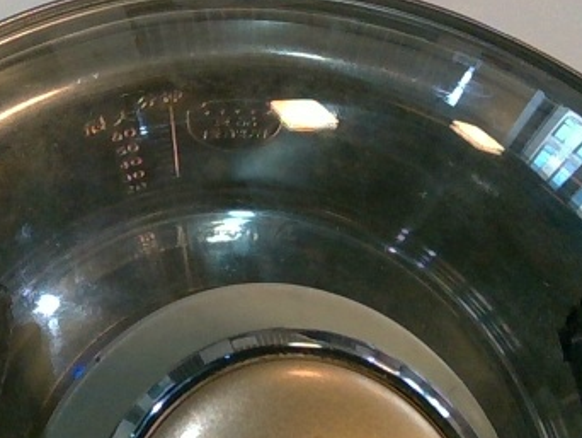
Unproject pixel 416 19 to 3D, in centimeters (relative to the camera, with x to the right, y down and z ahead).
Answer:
(3.3, -5.3, 17.9)

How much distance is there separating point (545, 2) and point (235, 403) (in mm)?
357

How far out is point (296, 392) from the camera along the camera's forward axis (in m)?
0.085

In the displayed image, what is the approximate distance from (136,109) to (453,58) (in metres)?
0.084

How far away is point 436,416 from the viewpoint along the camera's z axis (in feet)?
0.294

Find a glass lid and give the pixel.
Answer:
[191, 120]

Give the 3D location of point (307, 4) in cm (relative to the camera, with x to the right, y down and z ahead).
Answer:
(0.4, -5.7, 17.8)

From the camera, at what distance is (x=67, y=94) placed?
167 mm

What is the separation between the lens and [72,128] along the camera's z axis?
0.171 meters

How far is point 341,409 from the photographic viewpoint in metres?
0.085

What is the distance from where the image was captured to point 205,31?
17.5cm

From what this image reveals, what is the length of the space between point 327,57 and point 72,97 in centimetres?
6.8

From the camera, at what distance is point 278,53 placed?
0.179 metres

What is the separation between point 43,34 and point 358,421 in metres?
0.126

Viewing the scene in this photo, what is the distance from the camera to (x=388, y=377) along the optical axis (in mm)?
89
